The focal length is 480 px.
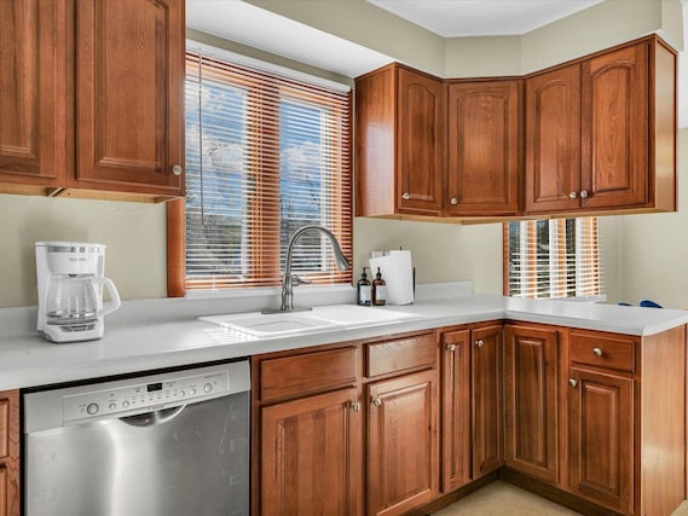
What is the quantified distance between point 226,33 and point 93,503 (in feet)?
6.24

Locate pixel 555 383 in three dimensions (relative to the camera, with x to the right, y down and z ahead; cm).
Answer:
(96, 57, 221)

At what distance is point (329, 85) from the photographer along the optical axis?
259cm

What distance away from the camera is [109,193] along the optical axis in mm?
1690

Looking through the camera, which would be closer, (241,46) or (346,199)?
(241,46)

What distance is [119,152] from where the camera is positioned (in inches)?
61.7

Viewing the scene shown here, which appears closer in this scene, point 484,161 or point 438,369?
point 438,369

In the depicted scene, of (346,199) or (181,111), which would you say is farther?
(346,199)

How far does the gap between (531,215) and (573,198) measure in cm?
25

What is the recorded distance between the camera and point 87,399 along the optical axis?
3.95ft

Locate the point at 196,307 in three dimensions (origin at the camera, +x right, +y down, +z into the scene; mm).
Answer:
(-643, 216, 2055)

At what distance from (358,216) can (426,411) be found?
113 centimetres

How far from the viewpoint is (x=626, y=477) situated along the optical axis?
6.49 ft

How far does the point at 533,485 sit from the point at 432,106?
2.04 meters

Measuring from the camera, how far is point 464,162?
9.07 feet

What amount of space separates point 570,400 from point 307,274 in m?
1.37

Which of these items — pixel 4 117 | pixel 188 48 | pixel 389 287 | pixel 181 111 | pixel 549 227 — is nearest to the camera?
pixel 4 117

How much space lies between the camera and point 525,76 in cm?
276

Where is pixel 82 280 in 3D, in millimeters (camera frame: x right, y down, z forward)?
(-842, 74, 1509)

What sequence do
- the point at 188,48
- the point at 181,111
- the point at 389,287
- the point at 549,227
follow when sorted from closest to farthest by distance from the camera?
the point at 181,111
the point at 188,48
the point at 389,287
the point at 549,227

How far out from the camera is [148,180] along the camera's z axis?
163 cm

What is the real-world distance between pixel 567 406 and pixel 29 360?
2.09m

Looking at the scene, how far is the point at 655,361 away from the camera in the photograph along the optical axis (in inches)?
80.1
